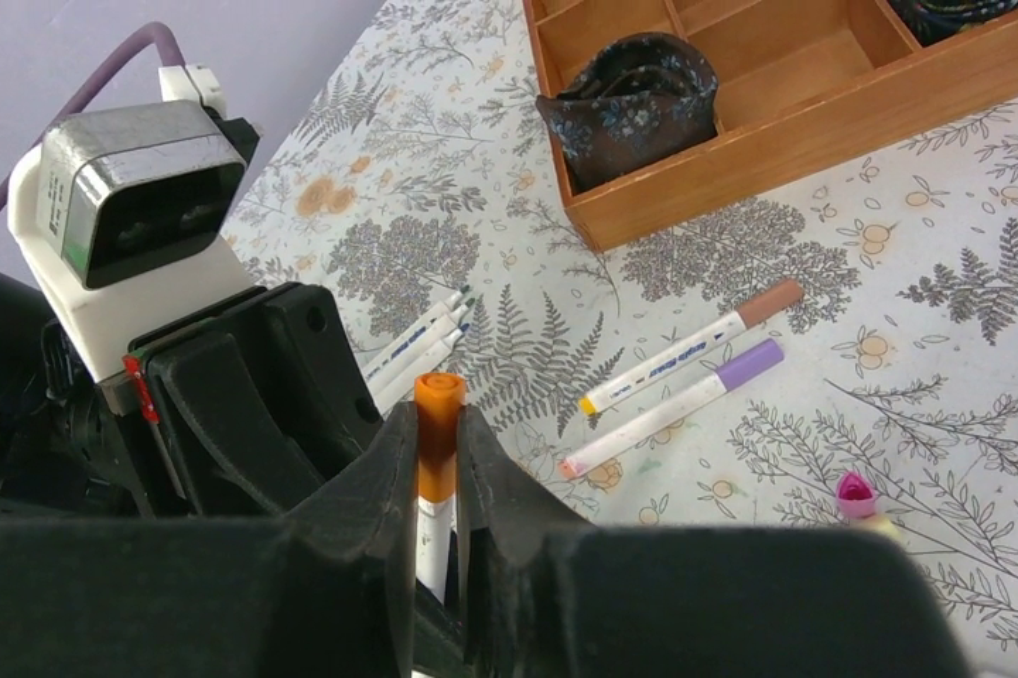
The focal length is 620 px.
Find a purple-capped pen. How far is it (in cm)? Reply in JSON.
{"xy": [759, 359], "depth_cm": 29.1}
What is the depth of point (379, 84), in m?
0.604
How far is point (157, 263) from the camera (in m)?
0.173
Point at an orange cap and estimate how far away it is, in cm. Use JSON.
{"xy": [439, 387], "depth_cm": 14.3}
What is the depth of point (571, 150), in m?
0.343
